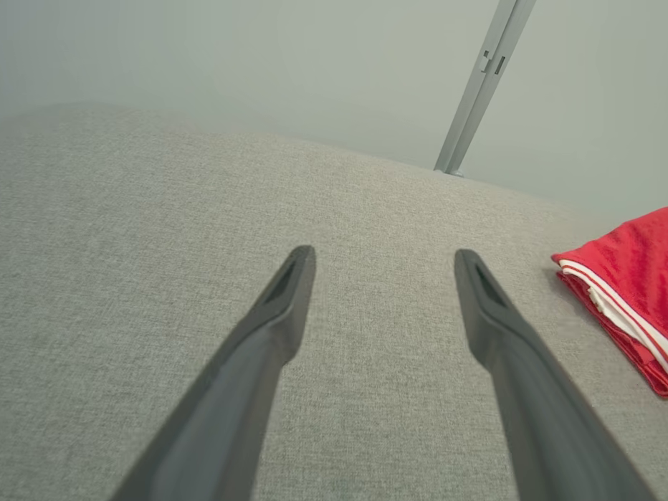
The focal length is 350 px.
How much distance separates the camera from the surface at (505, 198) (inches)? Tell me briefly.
17.0 inches or so.
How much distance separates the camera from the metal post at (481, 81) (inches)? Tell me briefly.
25.9 inches or so.
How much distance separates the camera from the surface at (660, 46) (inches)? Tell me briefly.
23.5 inches or so.
